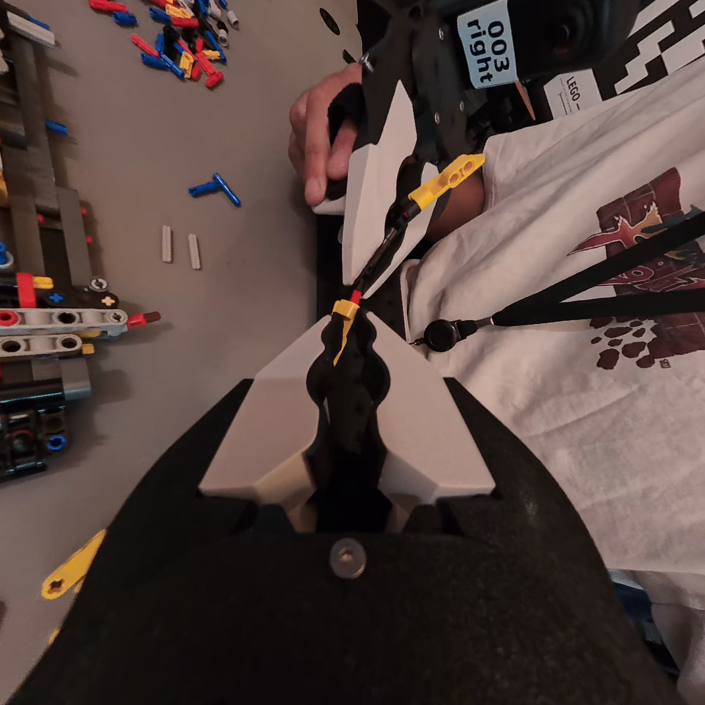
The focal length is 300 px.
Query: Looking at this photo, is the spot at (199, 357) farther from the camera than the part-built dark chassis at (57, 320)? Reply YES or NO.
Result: YES
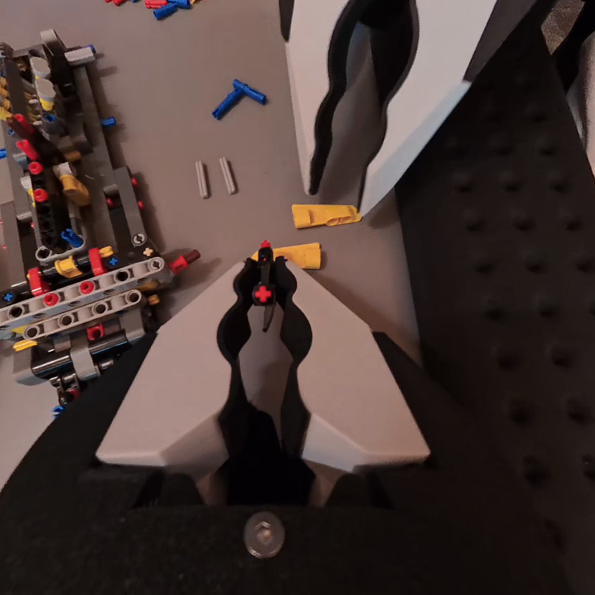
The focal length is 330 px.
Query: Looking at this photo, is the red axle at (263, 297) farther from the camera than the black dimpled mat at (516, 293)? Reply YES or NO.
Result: NO
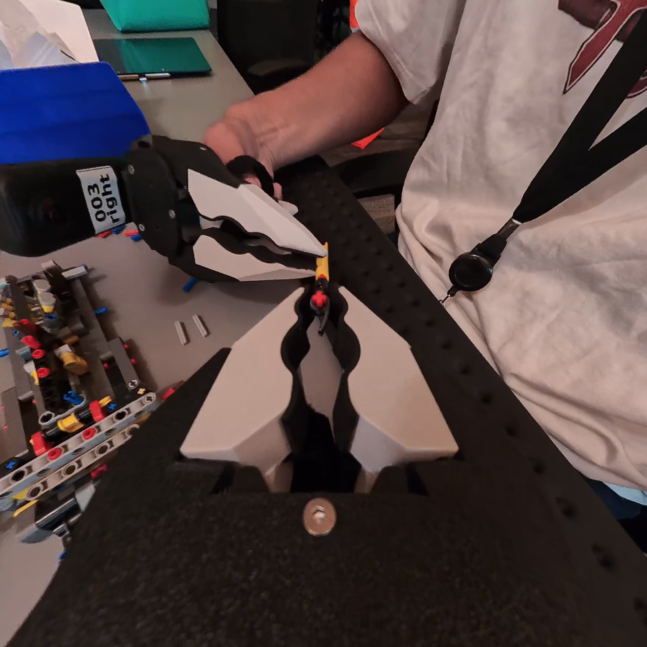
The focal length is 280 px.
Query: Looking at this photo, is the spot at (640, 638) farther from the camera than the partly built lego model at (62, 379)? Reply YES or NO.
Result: NO
